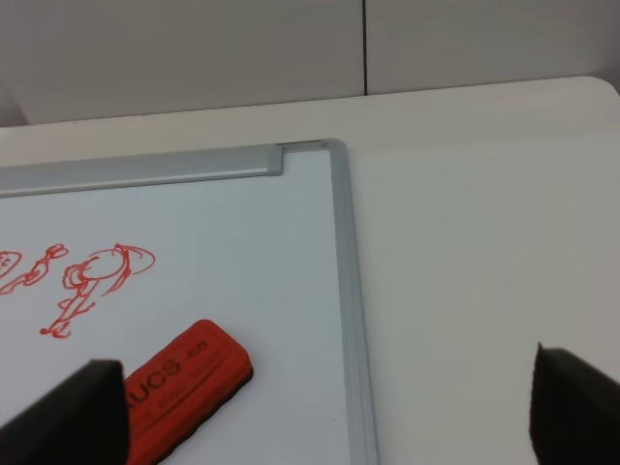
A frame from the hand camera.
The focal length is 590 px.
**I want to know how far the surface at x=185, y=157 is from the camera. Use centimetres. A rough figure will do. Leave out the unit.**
63

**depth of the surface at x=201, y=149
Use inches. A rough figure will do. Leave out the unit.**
25

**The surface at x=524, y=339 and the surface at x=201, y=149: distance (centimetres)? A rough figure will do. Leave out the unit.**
38

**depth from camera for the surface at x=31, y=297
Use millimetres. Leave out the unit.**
513

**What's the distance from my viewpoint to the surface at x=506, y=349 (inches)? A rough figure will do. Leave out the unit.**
17

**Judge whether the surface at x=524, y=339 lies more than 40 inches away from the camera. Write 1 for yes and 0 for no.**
0

